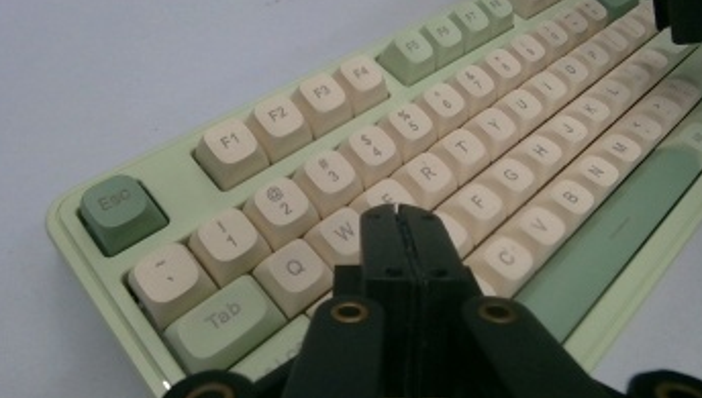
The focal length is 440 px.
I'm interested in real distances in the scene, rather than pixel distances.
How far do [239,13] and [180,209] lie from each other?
0.504 ft

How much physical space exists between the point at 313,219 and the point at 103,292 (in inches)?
2.42

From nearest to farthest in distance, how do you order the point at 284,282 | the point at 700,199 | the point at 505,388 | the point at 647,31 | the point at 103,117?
the point at 505,388, the point at 284,282, the point at 700,199, the point at 103,117, the point at 647,31

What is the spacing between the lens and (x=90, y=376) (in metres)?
0.130

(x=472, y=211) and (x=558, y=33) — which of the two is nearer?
(x=472, y=211)

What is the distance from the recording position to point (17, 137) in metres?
0.181

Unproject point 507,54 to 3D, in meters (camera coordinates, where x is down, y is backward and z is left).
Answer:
(-0.061, -0.190, -0.066)

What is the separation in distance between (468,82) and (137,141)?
5.42 inches

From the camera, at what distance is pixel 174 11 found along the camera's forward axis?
0.242m

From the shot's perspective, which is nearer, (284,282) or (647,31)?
(284,282)

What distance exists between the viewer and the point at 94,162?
0.178 metres

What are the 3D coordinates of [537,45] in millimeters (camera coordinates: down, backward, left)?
(-67, -197, -82)

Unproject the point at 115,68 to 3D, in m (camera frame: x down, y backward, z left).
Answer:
(-0.062, -0.211, 0.112)

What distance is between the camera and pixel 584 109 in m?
0.182

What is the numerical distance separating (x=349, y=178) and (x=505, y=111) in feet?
0.246

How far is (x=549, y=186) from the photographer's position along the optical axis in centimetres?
16.0

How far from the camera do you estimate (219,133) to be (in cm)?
14.1

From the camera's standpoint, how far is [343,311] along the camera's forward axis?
0.070 metres

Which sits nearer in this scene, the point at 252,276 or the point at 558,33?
the point at 252,276

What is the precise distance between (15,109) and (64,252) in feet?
0.351

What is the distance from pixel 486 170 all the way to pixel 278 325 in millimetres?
90

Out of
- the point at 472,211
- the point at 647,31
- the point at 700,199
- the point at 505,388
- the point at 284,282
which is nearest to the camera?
the point at 505,388

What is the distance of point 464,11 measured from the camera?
0.199 metres
